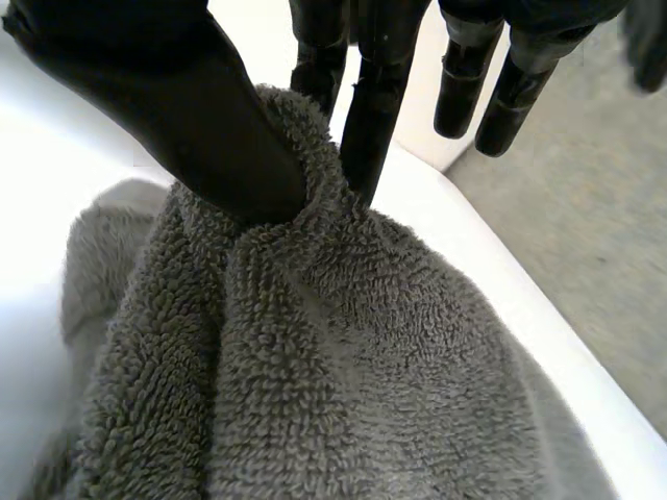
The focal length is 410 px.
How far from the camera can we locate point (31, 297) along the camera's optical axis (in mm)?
197

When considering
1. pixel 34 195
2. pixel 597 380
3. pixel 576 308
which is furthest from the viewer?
pixel 576 308

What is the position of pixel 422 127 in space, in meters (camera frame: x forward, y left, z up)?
(0.797, -0.180, 0.232)

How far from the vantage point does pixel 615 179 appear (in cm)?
64.6

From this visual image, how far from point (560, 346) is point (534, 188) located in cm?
32.5

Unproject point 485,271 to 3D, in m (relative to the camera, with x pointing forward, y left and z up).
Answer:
(0.555, -0.210, -0.033)

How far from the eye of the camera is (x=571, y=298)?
2.135 feet

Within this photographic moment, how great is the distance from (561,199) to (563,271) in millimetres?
128

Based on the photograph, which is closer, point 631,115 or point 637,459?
point 637,459

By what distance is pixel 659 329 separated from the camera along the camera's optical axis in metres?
0.556

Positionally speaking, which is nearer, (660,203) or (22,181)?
(22,181)

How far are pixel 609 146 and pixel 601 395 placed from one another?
403 mm

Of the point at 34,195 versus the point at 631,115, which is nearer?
the point at 34,195

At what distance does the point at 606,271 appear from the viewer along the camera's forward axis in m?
0.623

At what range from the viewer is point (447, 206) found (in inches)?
26.86

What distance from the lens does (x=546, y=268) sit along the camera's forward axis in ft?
2.273

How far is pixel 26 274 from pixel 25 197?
5.9 cm

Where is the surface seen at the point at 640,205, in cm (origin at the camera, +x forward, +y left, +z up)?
(61.1, -46.7, 6.2)

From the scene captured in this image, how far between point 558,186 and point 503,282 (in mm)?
256

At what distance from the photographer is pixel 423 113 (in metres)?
0.772

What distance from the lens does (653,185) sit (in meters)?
0.604

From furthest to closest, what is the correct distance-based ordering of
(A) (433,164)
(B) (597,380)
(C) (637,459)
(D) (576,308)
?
1. (A) (433,164)
2. (D) (576,308)
3. (B) (597,380)
4. (C) (637,459)

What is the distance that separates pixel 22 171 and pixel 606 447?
534 millimetres
